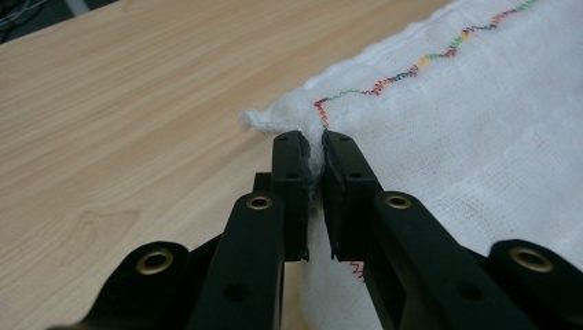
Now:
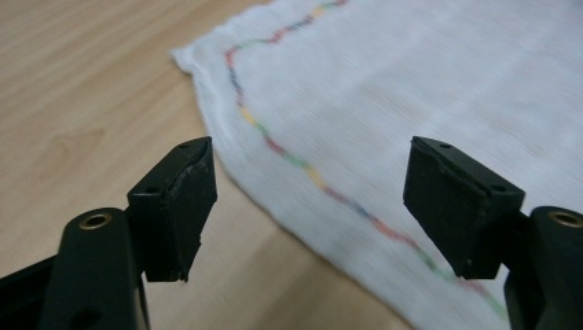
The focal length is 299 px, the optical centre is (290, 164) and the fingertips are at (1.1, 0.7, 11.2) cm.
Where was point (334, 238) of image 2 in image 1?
out of view
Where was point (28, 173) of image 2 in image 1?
[47, 256]
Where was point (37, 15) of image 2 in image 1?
[85, 66]
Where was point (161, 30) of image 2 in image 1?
[213, 96]
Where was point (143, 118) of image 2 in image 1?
[184, 201]
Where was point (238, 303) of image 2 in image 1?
out of view
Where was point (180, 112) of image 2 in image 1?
[227, 197]
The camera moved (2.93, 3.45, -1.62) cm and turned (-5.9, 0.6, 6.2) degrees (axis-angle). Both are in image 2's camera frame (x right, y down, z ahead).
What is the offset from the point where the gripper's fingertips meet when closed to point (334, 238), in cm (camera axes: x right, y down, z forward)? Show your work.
Same point in image 1: out of view, so can't triangulate
Estimated depth ≈ 13.3 cm
Right of the camera = (x − centre x) × depth / focal length = (334 − 290) × 13.3 / 299 = 2.0 cm
Down from the camera = (y − centre y) × depth / focal length = (238 − 164) × 13.3 / 299 = 3.3 cm
From the fingertips = (right, down, depth) − fingertips = (2.0, 3.3, 13.3) − (1.1, 0.7, 11.2) = (0.9, 2.6, 2.1) cm
Between the fingers? no
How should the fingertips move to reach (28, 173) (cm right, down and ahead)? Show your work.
Same point in image 1: (47, 256)
Lens distortion: small
Corrected for the turn = (47, 256) rotated by (5.9, -0.6, -6.2) degrees = (59, 249)
Disparity in y = 249 − 173 = 76 px
Pixels from centre = 249 − 164 = 85 px
Depth = (focal length × move down − pixels from centre × move ahead) / disparity = (299 × 3.45 − 85 × (-1.62)) / 76 = (1031.55 − (-137.7)) / 76 = 1169.25 / 76 = 15.4 cm
Right of the camera ≈ -13.7 cm
Down from the camera ≈ 0.5 cm
From the fingertips = (right, down, depth) − fingertips = (-13.7, 0.5, 15.4) − (1.1, 0.7, 11.2) = (-14.8, -0.2, 4.2) cm
Between the fingers? no
